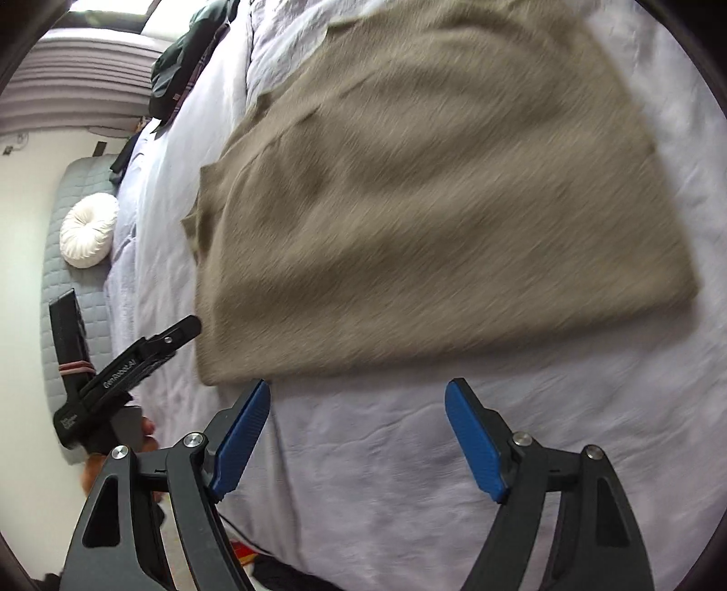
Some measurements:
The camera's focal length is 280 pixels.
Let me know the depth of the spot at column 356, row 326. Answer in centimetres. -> I'd estimate 16.9 centimetres.
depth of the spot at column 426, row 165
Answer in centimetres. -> About 13.7 centimetres.
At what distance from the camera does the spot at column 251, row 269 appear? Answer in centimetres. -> Depth: 21.9 centimetres.
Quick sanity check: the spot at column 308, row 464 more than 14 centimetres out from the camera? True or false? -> True.
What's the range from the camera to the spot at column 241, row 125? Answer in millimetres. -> It's 245 millimetres away.
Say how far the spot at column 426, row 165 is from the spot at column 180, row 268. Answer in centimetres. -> Looks like 37.1 centimetres.
